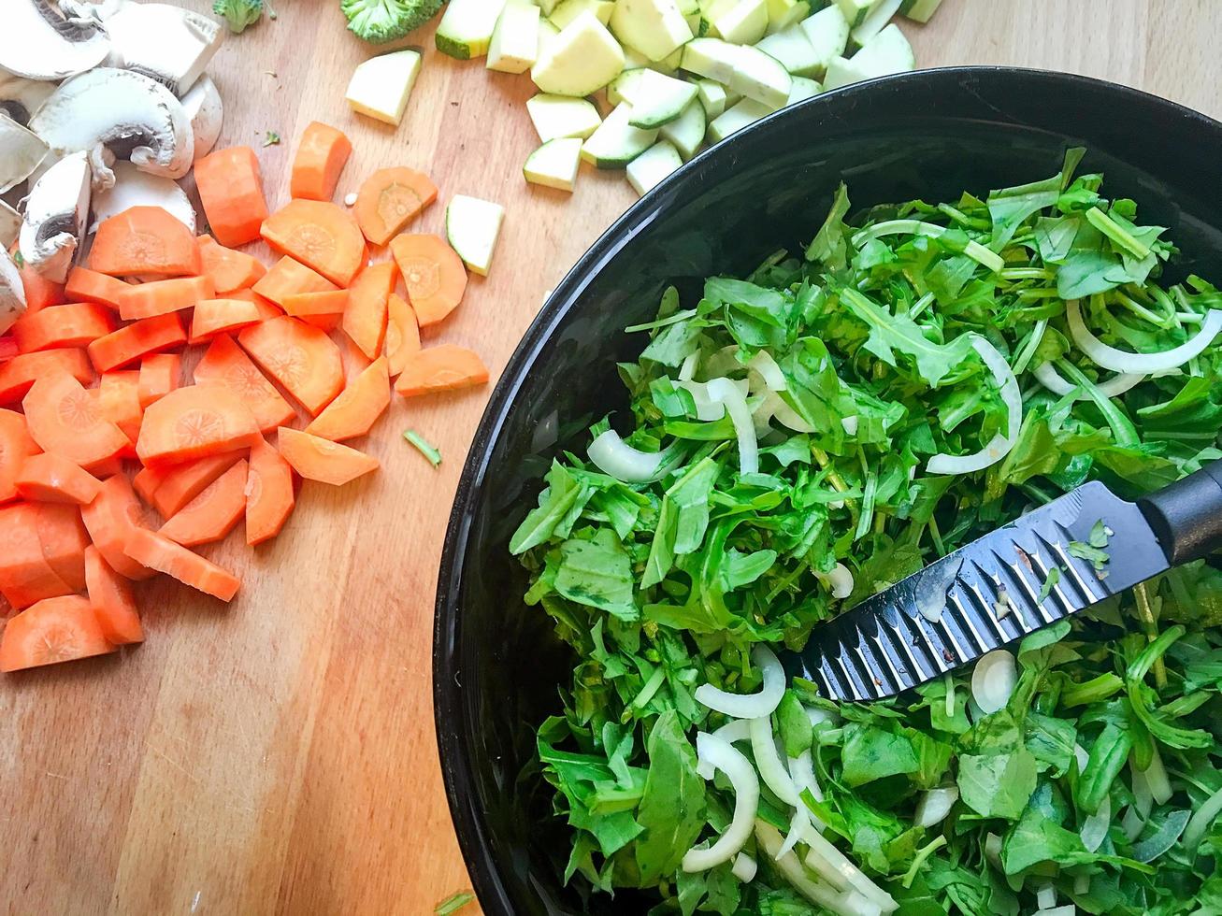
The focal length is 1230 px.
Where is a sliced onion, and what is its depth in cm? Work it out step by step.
Pixel: (1011, 418)
Edge pixels: (968, 473), (1007, 363)
Size in the image = sqrt((1007 - 968)**2 + (473 - 363)**2) = 117 px
Real size ~ 2.8 cm
Distance = focal length * real size / size in the image = 1230 * 2.8 / 117 = 29.4 cm
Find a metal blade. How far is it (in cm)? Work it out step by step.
Pixel: (974, 600)
Edge pixels: (791, 673), (1142, 522)
Size in the image = sqrt((1142 - 791)**2 + (673 - 522)**2) = 382 px
Real size ~ 9.2 cm
Distance = focal length * real size / size in the image = 1230 * 9.2 / 382 = 29.6 cm
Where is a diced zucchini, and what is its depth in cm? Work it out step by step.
Pixel: (578, 59)
Edge pixels: (536, 84), (613, 38)
Size in the image = sqrt((613 - 536)**2 + (84 - 38)**2) = 90 px
Real size ~ 2.7 cm
Distance = focal length * real size / size in the image = 1230 * 2.7 / 90 = 36.9 cm
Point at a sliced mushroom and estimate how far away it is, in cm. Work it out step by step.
Pixel: (118, 122)
Edge pixels: (43, 106), (194, 142)
Size in the image = sqrt((194 - 43)**2 + (142 - 106)**2) = 155 px
Real size ~ 4.6 cm
Distance = focal length * real size / size in the image = 1230 * 4.6 / 155 = 36.5 cm
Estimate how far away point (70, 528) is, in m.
0.364
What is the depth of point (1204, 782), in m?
0.298
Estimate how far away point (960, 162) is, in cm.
32.2
